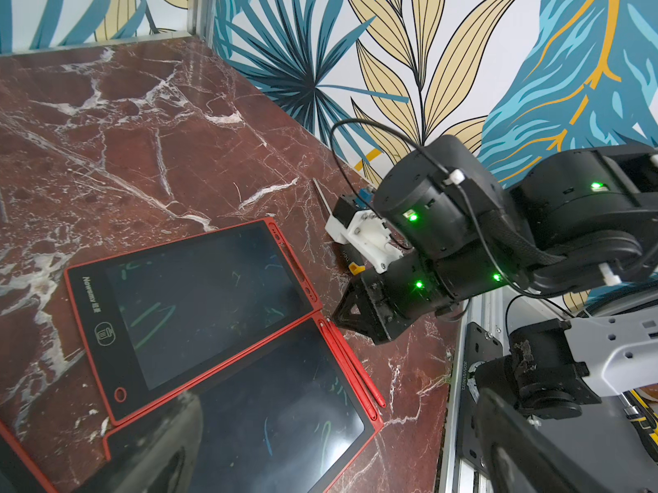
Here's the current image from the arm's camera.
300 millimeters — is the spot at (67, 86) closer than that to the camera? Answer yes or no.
no

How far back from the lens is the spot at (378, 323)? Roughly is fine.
255 millimeters

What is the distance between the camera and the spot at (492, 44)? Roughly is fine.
417 millimeters

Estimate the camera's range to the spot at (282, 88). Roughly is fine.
610 millimeters

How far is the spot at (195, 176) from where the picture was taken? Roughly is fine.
386 millimeters

